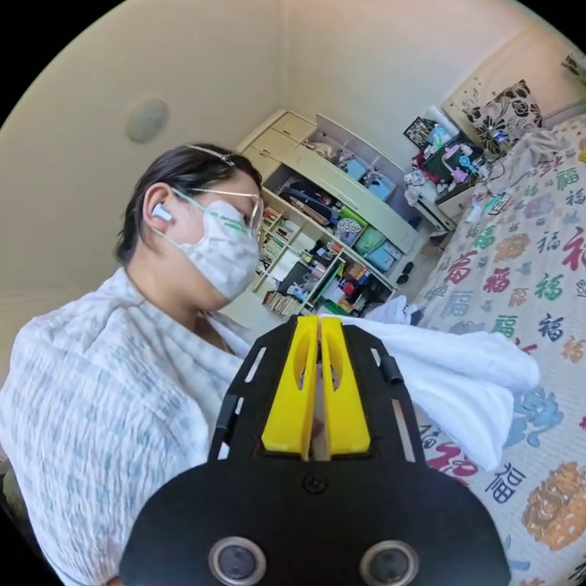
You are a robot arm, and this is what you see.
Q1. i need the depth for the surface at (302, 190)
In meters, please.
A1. 2.488

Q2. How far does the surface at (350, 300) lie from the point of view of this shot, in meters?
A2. 2.624

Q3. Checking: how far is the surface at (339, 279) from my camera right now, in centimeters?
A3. 264.3

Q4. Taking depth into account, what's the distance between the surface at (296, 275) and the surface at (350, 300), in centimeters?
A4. 75.7

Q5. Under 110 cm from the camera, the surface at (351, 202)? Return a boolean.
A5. false

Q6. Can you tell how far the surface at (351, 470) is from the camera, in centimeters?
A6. 4.0

